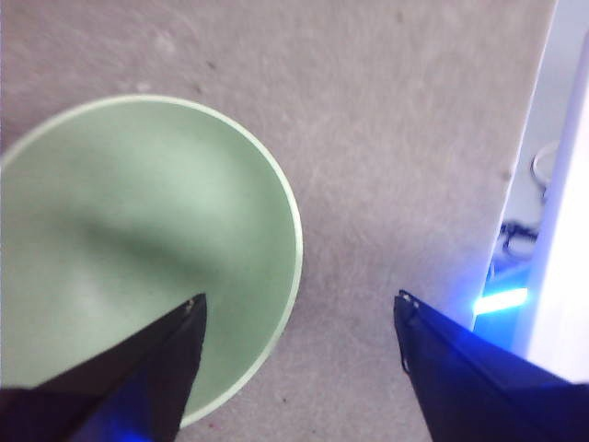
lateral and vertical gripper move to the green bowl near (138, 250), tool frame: left 10.3cm; down 3.8cm
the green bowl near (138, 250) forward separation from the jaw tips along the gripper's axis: 12.7cm
